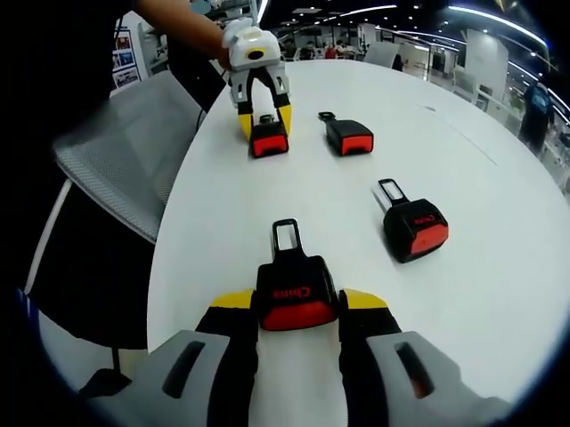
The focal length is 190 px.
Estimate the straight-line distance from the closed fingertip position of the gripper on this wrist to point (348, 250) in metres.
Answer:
0.057

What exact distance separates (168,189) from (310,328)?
307 millimetres

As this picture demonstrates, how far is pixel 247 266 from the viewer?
0.489ft

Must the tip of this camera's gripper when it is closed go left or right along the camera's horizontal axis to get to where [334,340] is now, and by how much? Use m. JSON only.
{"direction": "right", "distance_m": 0.025}

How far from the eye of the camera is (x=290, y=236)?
0.163m

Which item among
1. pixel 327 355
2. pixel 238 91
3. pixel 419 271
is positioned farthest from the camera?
pixel 238 91

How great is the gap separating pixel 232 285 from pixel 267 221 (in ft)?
0.227

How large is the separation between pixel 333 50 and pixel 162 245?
516.4 centimetres

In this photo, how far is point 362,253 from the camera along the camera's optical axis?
5.70 inches

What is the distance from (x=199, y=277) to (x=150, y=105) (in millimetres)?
398

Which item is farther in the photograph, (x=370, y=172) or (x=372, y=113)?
(x=372, y=113)

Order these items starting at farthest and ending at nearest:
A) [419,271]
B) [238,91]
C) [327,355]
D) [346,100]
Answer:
[346,100], [238,91], [419,271], [327,355]

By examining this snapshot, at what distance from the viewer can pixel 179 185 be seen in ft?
0.795

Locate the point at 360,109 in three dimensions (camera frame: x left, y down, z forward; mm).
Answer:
(-155, -224, 361)

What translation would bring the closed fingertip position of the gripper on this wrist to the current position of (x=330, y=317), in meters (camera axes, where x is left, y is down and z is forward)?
(-0.020, 0.003, -0.028)

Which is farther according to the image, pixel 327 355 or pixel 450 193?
pixel 450 193

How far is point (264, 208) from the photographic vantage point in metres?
0.191

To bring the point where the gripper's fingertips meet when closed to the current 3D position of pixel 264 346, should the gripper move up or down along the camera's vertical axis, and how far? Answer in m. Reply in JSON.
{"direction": "down", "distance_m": 0.033}

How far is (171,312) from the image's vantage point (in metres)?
0.121

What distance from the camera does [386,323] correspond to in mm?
66

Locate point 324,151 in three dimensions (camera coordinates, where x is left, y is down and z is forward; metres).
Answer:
(-0.046, -0.080, 0.250)

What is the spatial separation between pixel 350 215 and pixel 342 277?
62mm

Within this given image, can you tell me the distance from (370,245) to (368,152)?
0.141 meters

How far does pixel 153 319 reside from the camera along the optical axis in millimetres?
115

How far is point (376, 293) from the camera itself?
121 mm

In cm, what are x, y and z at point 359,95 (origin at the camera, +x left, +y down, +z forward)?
(-19.5, -32.6, 44.2)

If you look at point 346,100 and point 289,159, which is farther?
point 346,100
